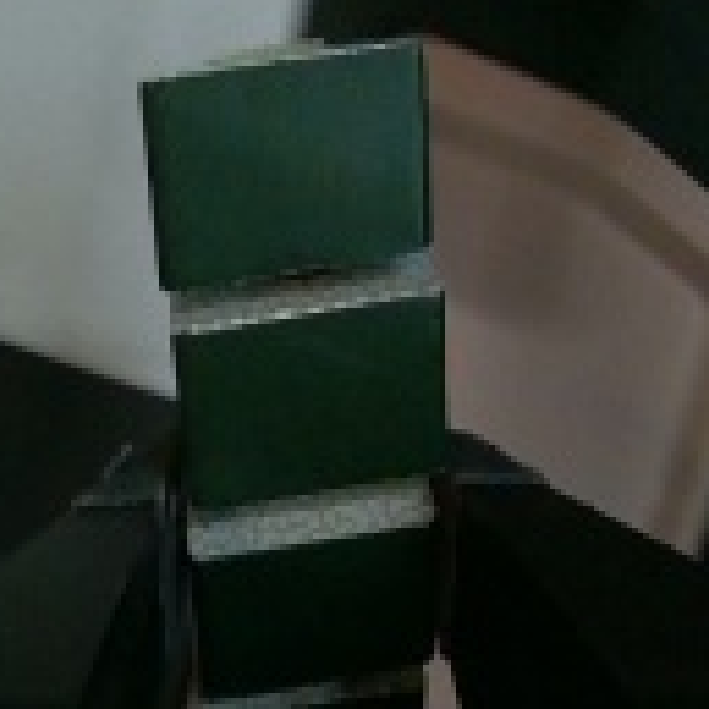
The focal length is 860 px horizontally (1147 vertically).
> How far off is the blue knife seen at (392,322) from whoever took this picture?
not in the image
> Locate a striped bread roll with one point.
no striped bread roll in this image
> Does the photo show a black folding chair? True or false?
false
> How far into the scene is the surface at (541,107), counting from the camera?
0.272 metres
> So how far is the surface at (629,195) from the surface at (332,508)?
0.201 metres
